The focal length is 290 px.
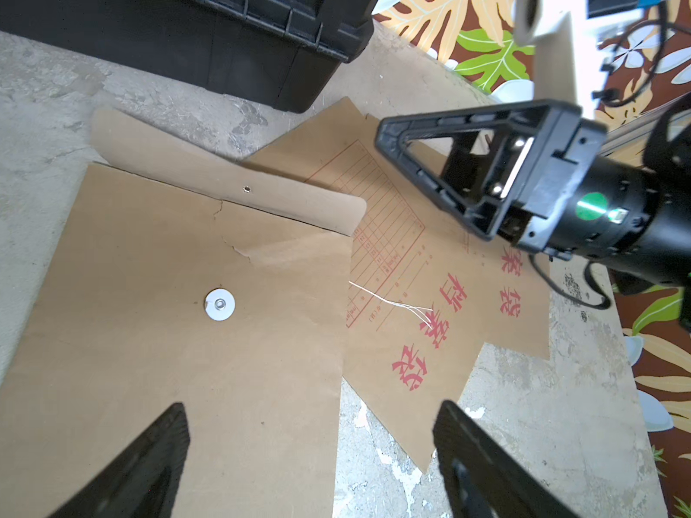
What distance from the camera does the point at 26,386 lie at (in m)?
0.165

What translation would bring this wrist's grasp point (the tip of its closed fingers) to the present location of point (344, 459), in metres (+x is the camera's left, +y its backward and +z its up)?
(-0.007, -0.170, -0.121)

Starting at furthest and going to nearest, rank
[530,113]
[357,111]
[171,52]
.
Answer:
[357,111]
[171,52]
[530,113]

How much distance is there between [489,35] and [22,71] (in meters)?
0.639

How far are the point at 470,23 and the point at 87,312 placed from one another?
65.0 centimetres

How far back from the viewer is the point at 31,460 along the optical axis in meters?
0.159

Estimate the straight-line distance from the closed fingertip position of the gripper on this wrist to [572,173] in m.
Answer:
0.158

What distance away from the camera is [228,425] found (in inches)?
8.70

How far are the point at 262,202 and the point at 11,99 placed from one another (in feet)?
0.655

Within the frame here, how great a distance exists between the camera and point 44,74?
206 millimetres

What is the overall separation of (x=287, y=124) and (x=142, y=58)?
0.467ft

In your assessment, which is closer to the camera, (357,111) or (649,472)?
(357,111)

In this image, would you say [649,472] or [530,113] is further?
[649,472]

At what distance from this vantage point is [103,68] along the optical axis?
23.0 cm

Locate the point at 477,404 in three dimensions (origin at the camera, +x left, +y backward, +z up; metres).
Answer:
(-0.156, -0.368, -0.162)

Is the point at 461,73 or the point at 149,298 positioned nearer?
the point at 149,298

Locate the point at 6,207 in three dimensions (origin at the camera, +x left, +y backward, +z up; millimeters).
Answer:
(236, -178, 33)

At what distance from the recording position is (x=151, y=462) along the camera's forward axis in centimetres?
7.0

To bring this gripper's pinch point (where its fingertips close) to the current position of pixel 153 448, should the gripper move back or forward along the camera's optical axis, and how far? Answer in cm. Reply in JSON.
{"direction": "back", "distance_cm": 2.4}

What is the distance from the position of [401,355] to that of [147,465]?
10.83 inches

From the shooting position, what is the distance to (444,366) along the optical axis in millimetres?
344

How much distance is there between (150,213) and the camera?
22.4cm

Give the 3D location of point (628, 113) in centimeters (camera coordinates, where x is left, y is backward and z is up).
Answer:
(-60.8, -69.2, 29.6)

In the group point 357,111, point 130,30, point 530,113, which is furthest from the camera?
point 357,111

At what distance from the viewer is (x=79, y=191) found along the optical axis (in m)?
0.201

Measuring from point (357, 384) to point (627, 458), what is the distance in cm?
52.1

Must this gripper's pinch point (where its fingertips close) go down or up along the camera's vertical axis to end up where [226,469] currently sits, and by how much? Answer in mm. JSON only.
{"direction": "down", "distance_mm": 101}
